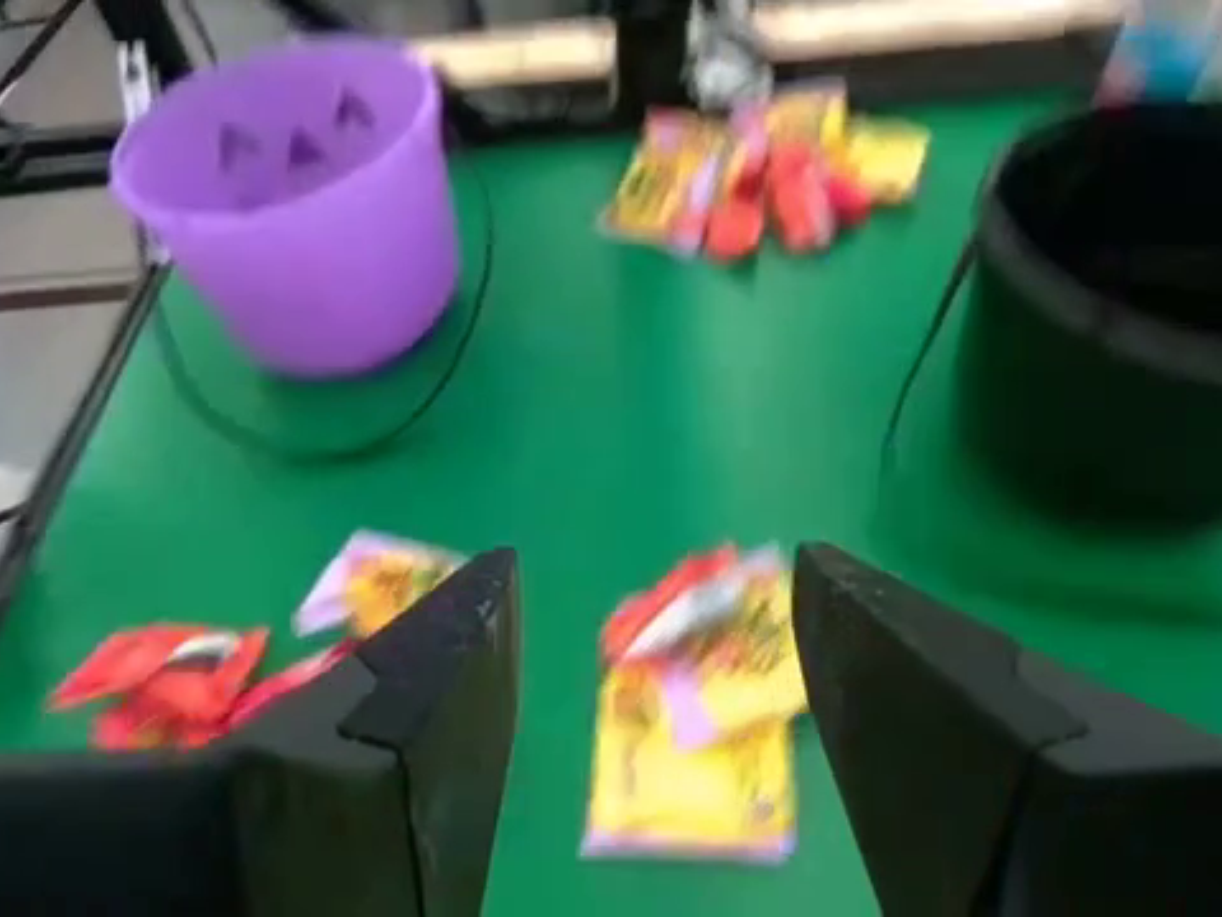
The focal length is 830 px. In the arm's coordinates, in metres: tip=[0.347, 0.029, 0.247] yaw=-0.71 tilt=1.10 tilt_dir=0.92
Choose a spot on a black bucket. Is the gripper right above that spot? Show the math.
Black bucket: pixel (1172, 373)
Going straight down, the gripper lands: below the image
Error right in the image: about 0.178 m
Error up in the image: about 0.145 m
Image right, in the arm's axes = (cos(yaw), sin(yaw)) = (cos(-0.71), sin(-0.71)) = (0.758, -0.652)
Image up, in the arm's axes = (-sin(yaw), cos(yaw)) = (0.652, 0.758)
Move = error right * image right + error up * image up = 0.178 * (0.758, -0.652) + 0.145 * (0.652, 0.758) = (0.229, -0.006) m
Goal = tip + move = (0.347, 0.029) + (0.229, -0.006) = (0.576, 0.023) m
Distance to move = sqrt(0.229^2 + (-0.006)^2) = 0.229 m
Lined up (within 0.02 m)? 0.229 >= 0.02, so no
